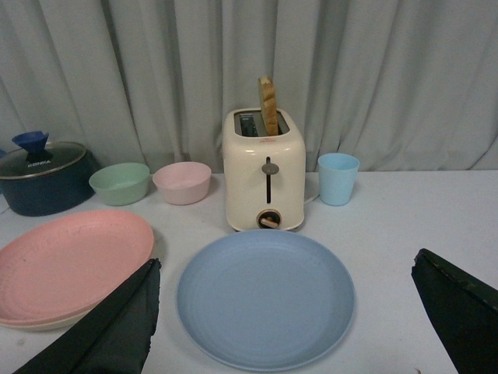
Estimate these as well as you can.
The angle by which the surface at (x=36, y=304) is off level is 7 degrees.
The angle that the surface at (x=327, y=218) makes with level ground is 0 degrees.
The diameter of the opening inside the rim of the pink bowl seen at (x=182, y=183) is 10.5 cm.
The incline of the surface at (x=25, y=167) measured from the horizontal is 5 degrees.
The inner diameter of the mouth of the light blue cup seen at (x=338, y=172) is 7.0 cm.
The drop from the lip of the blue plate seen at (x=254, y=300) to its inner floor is 2.1 cm.
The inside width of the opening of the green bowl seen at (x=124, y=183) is 10.5 cm.
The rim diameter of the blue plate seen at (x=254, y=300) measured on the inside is 21.2 cm.
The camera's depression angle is 30 degrees.
